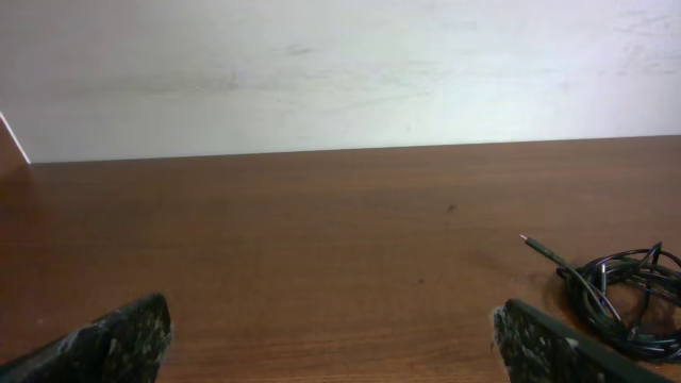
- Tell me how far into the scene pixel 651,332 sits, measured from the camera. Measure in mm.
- 276 millimeters
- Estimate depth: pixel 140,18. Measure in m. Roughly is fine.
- 0.51 meters
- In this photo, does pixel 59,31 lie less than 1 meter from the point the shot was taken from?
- yep
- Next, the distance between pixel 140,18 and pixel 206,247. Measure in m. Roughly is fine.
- 0.38 meters
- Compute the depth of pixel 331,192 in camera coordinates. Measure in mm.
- 497 millimeters
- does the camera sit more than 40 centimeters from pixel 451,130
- yep
